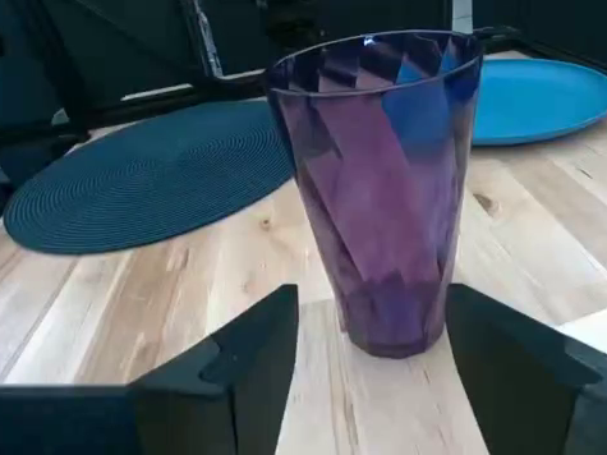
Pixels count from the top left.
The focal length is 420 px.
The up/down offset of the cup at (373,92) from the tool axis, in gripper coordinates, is 1.9 in up.
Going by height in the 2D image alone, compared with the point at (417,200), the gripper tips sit lower.
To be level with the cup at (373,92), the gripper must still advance 1.7 in.
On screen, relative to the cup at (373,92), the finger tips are lower.
